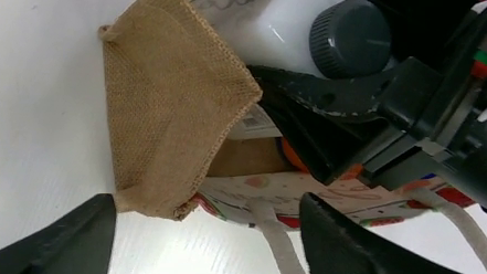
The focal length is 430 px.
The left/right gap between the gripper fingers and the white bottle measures 2.8 centimetres to the right.
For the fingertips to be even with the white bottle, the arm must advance 8.5 centimetres.
